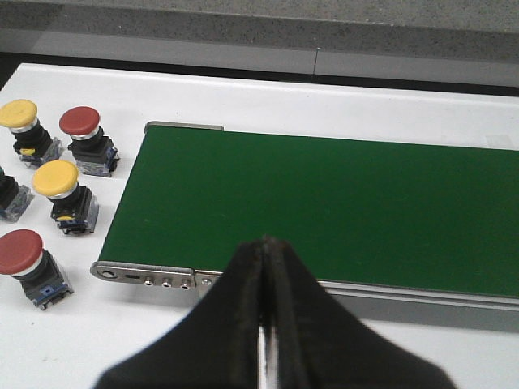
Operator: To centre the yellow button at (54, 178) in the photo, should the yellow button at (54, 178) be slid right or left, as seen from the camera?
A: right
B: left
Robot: A: right
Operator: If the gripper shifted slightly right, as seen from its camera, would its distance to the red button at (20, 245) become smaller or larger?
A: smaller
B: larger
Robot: B: larger
